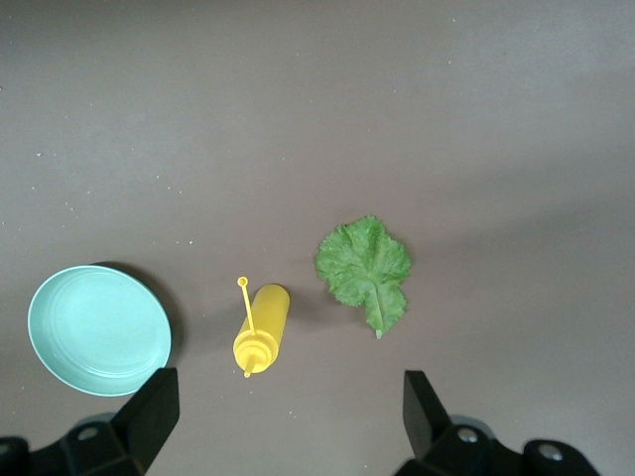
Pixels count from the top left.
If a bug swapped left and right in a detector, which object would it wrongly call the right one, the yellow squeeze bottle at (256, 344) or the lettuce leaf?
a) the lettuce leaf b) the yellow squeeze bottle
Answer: b) the yellow squeeze bottle
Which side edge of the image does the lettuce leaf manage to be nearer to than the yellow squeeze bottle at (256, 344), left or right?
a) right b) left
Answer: a) right
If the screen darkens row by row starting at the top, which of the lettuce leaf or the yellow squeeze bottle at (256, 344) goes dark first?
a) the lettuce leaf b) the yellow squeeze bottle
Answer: a) the lettuce leaf
